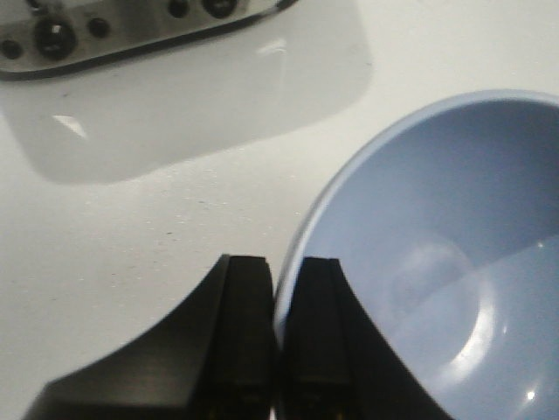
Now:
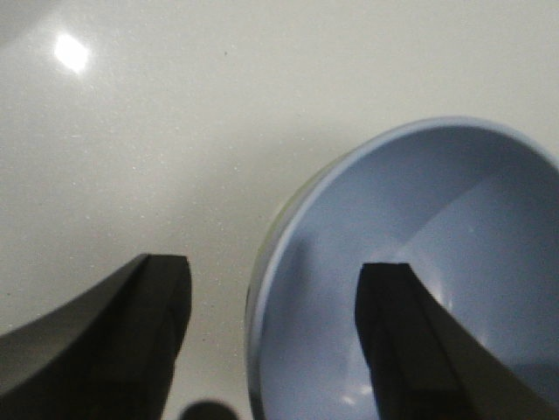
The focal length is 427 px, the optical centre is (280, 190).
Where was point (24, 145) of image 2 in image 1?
[297, 187]
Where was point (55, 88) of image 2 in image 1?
[323, 157]
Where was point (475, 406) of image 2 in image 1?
on the gripper
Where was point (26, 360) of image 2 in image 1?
on the gripper
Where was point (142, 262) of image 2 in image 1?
on the gripper
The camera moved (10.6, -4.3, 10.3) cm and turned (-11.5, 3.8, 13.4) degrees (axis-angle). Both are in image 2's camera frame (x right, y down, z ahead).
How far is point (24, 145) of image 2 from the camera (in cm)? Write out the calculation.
Same point in image 1: (297, 187)
Lens distortion: small
Corrected for the turn = (297, 187) rotated by (11.5, -3.8, -13.4) degrees = (258, 100)
Parallax in x = 258 - 24 = 234 px
Pixels from centre = 258 - 280 = -22 px
Depth = (focal length · move right - pixels from centre · move ahead) / parallax = (427 · 10.6 - (-22) · 10.3) / 234 = (4526.2 - (-226.6)) / 234 = 4752.8 / 234 = 20.3 cm
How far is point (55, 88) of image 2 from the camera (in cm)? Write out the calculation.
Same point in image 1: (323, 157)
Lens distortion: small
Corrected for the turn = (323, 157) rotated by (11.5, -3.8, -13.4) degrees = (276, 63)
Parallax in x = 276 - 55 = 221 px
Pixels from centre = 276 - 280 = -4 px
Depth = (focal length · move right - pixels from centre · move ahead) / parallax = (427 · 10.6 - (-4) · 10.3) / 221 = (4526.2 - (-41.2)) / 221 = 4567.4 / 221 = 20.7 cm
